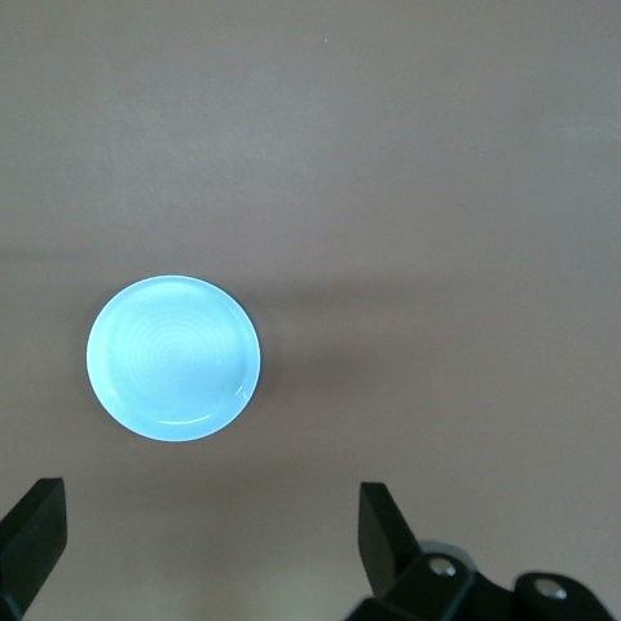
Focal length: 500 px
what's the side-to-side gap from the fingers to the plate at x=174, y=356
(Unit: cm) A rough figure will do.
Left 7 cm.
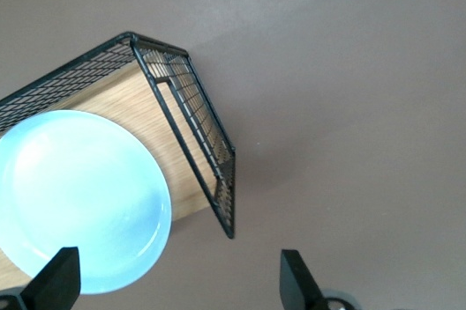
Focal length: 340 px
what's the side-to-side gap from the fingers to the plate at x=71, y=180
(Unit: cm) A rough figure will do.
Left 12 cm.
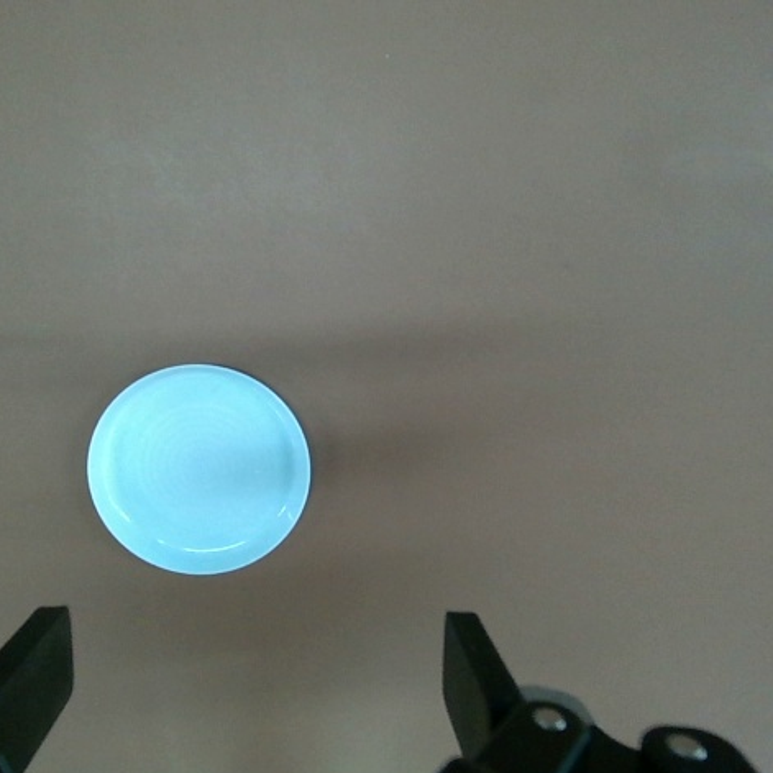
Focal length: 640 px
what's the side-to-side gap from the fingers to the plate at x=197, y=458
(Unit: cm) A rough figure will do.
Left 8 cm.
